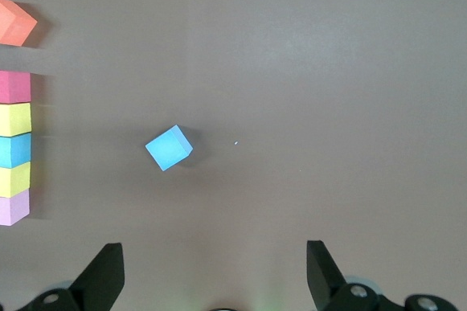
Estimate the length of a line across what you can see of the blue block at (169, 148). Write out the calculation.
Physical span ≈ 6.0 cm
Opposite edges: (160, 135), (178, 161)
Span in the image = √((178 − 160)² + (161 − 135)²) = 32 px
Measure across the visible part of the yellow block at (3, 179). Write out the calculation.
Physical span ≈ 5.8 cm
Opposite edges: (3, 168), (5, 197)
Span in the image = √((5 − 3)² + (197 − 168)²) = 29 px
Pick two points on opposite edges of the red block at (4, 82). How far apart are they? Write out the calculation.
Physical span ≈ 6.0 cm
Opposite edges: (4, 71), (4, 103)
Span in the image = 103 − 71 = 32 px
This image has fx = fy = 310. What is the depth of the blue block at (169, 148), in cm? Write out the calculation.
Distance from the camera = focal length × physical span / span in the image = 310 × 6.0 / 32 = 58.1 cm
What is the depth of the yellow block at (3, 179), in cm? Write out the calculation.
Distance from the camera = focal length × physical span / span in the image = 310 × 5.8 / 29 = 62.0 cm
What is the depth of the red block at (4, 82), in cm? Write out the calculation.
Distance from the camera = focal length × physical span / span in the image = 310 × 6.0 / 32 = 58.1 cm
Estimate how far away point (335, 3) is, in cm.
59.1
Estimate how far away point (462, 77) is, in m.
0.610
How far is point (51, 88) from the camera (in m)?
0.631
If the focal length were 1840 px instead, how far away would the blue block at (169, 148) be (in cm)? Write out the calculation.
Distance from the camera = focal length × physical span / span in the image = 1840 × 6.0 / 32 = 345.0 cm
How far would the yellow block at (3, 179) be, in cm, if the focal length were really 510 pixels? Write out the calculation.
Distance from the camera = focal length × physical span / span in the image = 510 × 5.8 / 29 = 102.0 cm
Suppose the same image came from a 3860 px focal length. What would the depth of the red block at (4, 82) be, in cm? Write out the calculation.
Distance from the camera = focal length × physical span / span in the image = 3860 × 6.0 / 32 = 723.8 cm
